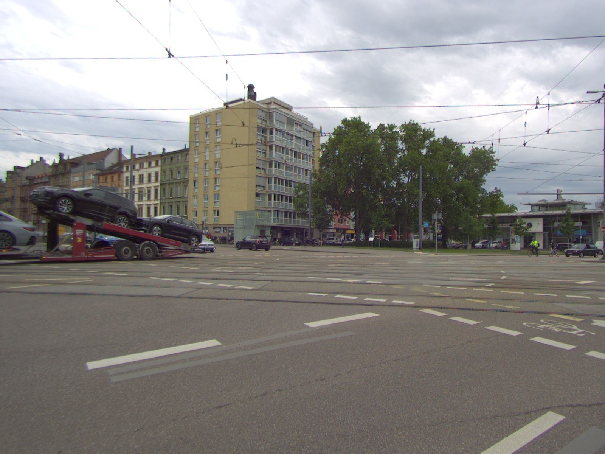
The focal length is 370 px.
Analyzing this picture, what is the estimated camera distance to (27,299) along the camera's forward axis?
7412 mm

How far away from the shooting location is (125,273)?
459 inches

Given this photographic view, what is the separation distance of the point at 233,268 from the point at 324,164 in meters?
51.3

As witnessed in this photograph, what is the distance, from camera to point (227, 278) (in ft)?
36.1

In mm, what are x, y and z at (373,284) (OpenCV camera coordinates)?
(1920, 1492, 9966)

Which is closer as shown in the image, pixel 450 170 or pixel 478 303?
pixel 478 303

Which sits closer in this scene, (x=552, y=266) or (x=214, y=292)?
(x=214, y=292)

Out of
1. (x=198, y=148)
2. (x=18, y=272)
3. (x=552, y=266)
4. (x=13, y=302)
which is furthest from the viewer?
(x=198, y=148)

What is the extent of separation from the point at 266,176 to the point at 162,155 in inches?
991

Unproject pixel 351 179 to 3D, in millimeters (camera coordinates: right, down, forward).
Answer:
(7821, -7209, 59035)

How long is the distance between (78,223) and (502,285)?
1737 cm

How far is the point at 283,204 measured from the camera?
6635cm

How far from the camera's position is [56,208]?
1835 cm

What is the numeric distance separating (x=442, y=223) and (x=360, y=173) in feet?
65.1

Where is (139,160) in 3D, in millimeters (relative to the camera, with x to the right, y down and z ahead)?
(-34207, -13368, 79912)

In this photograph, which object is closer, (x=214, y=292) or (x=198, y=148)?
(x=214, y=292)

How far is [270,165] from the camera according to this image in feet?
209

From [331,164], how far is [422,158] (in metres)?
14.5

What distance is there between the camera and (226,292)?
329 inches

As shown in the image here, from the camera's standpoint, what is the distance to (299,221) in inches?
2757

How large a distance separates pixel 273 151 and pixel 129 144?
32.0 meters

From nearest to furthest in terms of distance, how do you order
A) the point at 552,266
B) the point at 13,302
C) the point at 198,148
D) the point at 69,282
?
the point at 13,302
the point at 69,282
the point at 552,266
the point at 198,148

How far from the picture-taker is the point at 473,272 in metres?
13.9
